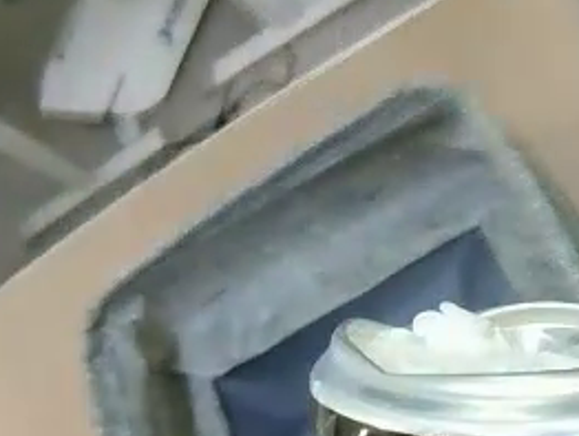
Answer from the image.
Give me the range from the camera to pixel <244, 36>. A rough figure will do.
Roughly 176 centimetres.

What's the camera's distance to pixel <297, 266>? A rough figure will do.
I'd estimate 40 centimetres.

Estimate the true distance between pixel <469, 76> and pixel <193, 109>. A rough figure will do.
Just about 139 centimetres.

Pixel <197, 87> or pixel <38, 16>: which one is nearer the camera?
pixel <197, 87>

From pixel <38, 16>, how far is pixel <244, 36>? A rough figure will do.
Straight line: 78 centimetres.

